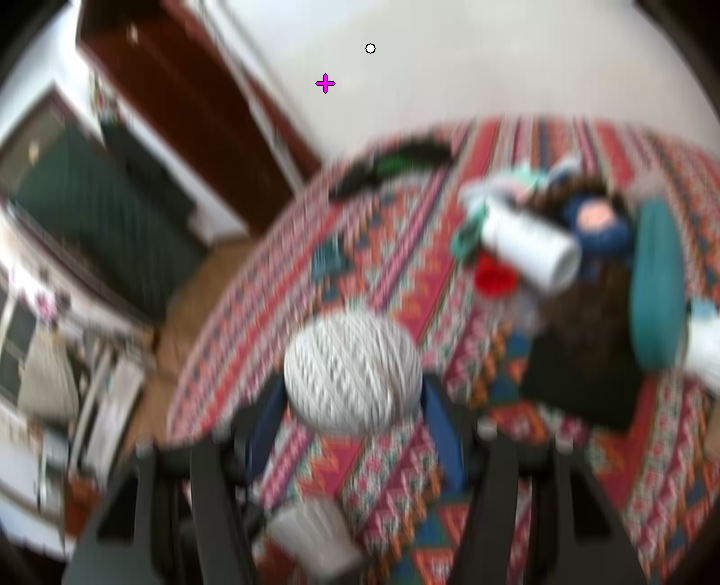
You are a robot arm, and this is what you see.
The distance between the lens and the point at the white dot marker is 0.436 meters.
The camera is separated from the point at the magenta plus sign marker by 0.553 meters.
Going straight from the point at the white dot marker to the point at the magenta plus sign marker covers 0.152 meters.
